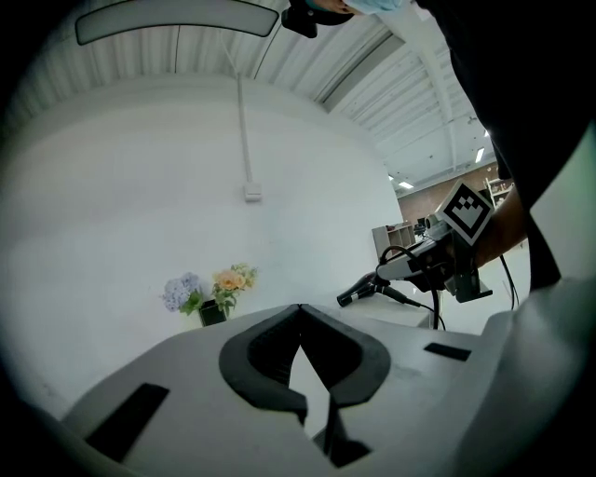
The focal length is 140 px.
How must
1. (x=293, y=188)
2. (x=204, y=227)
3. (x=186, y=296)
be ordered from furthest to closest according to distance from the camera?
(x=293, y=188) > (x=204, y=227) > (x=186, y=296)

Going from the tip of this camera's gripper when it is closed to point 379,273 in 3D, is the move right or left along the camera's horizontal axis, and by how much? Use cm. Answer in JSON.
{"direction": "right", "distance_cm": 12.0}

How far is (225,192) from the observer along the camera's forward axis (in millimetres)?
663

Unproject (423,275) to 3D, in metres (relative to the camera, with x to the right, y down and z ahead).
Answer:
(0.178, 0.055, 0.158)

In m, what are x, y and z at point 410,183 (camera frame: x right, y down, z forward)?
(4.496, -2.185, 4.582)

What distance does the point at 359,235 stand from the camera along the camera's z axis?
1130mm

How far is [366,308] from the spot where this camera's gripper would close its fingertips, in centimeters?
44.8

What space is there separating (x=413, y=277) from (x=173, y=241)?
2.609 feet

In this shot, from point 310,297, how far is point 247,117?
132.0 cm

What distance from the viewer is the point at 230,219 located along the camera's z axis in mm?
651

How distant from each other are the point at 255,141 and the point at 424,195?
6.62 m

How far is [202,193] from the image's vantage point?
1.981ft

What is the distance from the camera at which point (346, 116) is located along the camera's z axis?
1.72 meters

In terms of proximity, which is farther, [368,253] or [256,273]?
[368,253]

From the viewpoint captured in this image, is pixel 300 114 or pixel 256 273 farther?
pixel 300 114

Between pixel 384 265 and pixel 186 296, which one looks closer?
pixel 384 265

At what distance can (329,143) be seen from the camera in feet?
4.05

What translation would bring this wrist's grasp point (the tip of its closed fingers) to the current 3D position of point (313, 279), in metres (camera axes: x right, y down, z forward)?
(0.080, 0.196, 0.702)

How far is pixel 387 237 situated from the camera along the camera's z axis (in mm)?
1126

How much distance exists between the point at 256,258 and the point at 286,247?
176 millimetres

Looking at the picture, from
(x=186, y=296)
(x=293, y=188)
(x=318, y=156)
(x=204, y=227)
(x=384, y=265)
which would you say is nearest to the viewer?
(x=384, y=265)

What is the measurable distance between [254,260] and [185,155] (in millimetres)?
698

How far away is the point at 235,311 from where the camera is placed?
57.3cm

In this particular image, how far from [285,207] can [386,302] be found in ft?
2.27

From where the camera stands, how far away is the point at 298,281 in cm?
76.1

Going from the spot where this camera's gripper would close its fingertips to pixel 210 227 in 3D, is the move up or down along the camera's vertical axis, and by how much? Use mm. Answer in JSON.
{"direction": "up", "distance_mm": 98}

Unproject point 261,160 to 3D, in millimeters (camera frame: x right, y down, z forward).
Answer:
(-235, -482, 805)
